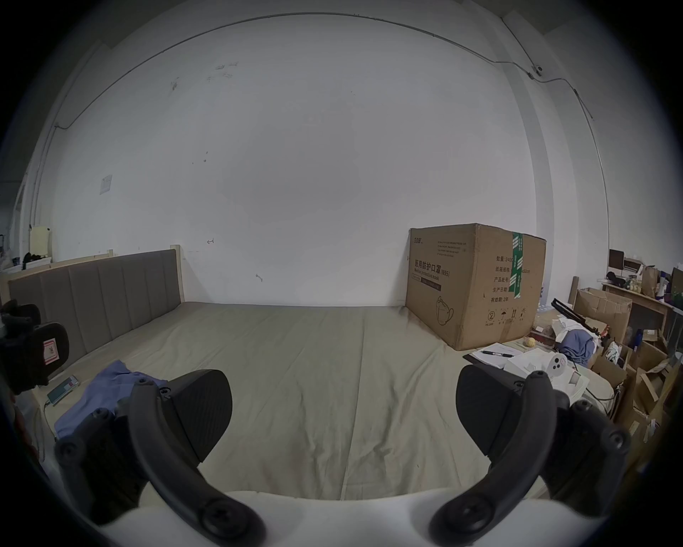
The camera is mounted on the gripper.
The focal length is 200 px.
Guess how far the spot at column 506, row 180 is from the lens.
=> Maybe 115.6 centimeters.
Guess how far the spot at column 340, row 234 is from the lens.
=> Maybe 116.0 centimeters.
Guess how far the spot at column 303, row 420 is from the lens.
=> Maybe 37.0 centimeters.
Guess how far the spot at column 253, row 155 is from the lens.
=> Maybe 103.0 centimeters.
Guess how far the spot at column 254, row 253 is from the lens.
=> Maybe 113.0 centimeters.
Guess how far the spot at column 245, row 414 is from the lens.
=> Maybe 36.0 centimeters.
